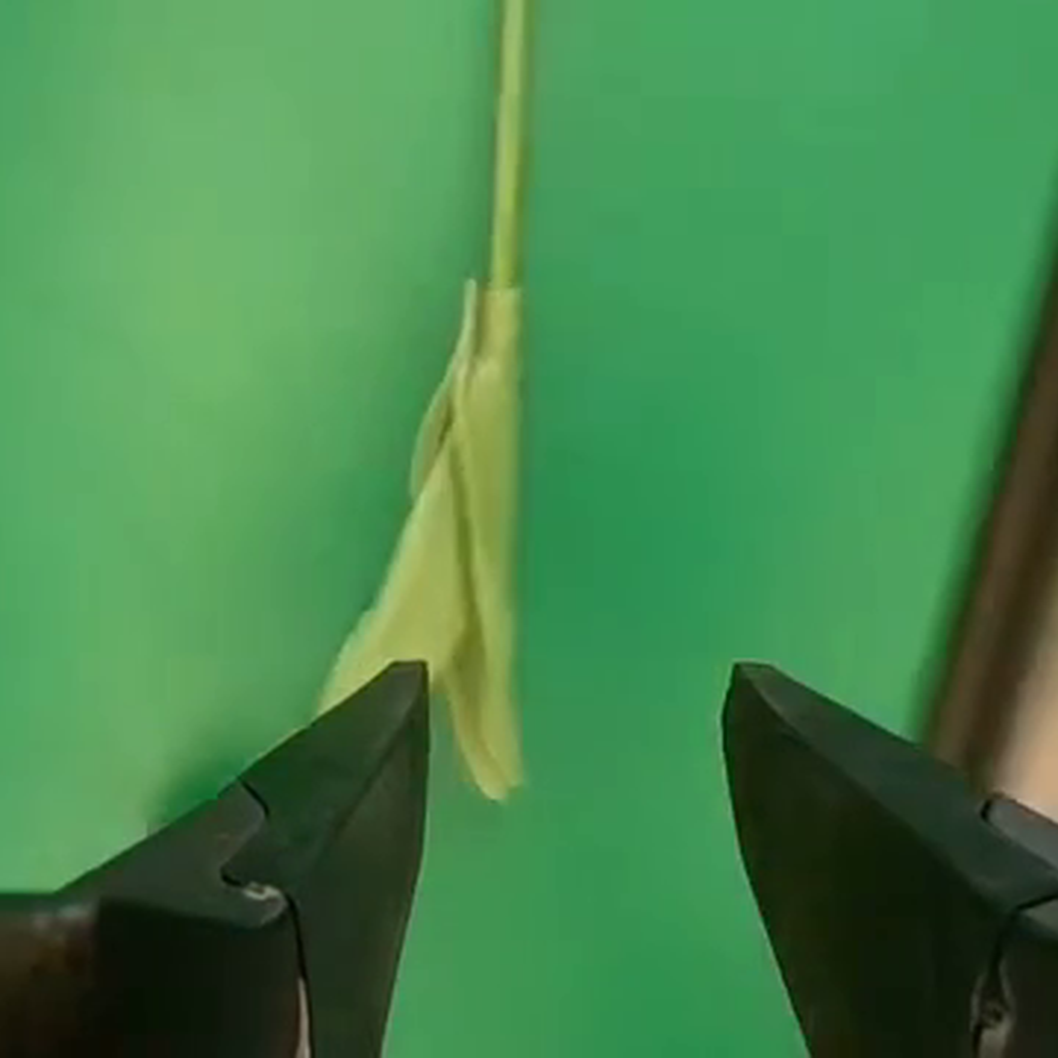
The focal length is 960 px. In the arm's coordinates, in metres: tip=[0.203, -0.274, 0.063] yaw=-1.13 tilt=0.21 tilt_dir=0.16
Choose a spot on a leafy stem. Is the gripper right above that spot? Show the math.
Leafy stem: at (468, 545)
Spot straight below the gripper: (496, 587)
Error right in the image ≈ -0.005 m
Error up in the image ≈ 0.008 m
Image right, in the arm's axes = (cos(yaw), sin(yaw)) = (cos(-1.13), sin(-1.13)) = (0.427, -0.904)
Image up, in the arm's axes = (-sin(yaw), cos(yaw)) = (0.904, 0.427)
Move = error right × image right + error up × image up = -0.005 × (0.427, -0.904) + 0.008 × (0.904, 0.427) = (0.005, 0.008) m
Target = tip + move = (0.203, -0.274) + (0.005, 0.008) = (0.208, -0.266) m
Distance to move = √(0.005² + 0.008²) = 0.009 m
Lined up (within 0.02 m)? 0.009 < 0.02, so yes
